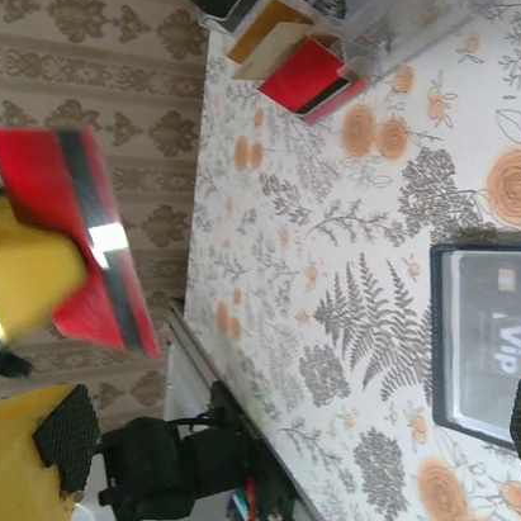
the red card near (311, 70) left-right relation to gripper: Right.
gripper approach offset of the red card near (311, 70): 307 mm.
